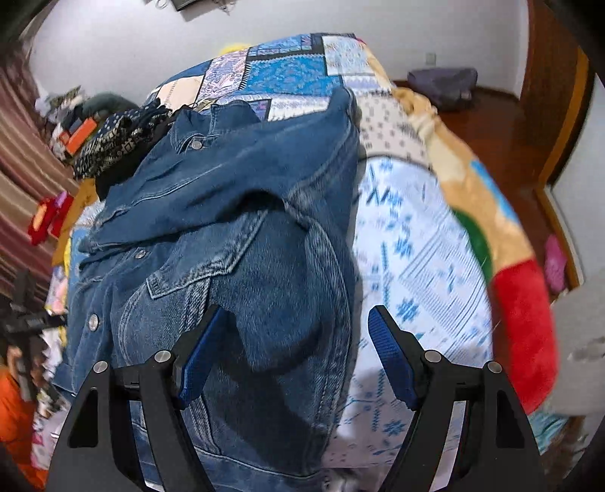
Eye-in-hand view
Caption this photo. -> Gripper reaching for denim on a bed
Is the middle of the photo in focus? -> Yes, reasonably sharp
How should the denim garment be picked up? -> Pinch a raised fold of the fabric and lift it slowly so it doesn't drag other things along.
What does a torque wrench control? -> How tightly a fastener is turned
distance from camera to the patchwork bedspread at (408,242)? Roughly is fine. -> about 13 centimetres
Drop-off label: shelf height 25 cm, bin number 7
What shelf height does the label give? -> The label gives a shelf height of 25 cm.
